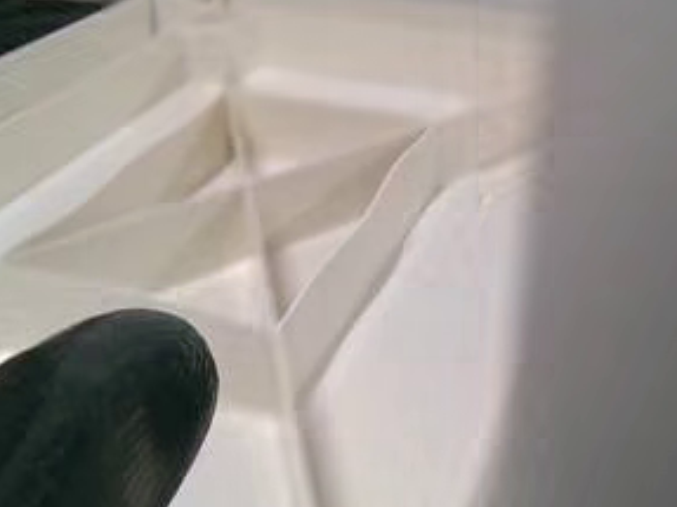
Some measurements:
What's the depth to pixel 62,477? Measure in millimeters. 70
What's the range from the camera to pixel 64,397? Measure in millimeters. 76
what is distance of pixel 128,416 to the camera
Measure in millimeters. 80
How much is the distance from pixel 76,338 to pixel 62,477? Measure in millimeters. 17
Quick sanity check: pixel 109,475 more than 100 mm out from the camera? No
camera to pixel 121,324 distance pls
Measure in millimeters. 88
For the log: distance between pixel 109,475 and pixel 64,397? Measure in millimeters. 7
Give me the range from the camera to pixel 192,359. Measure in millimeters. 93
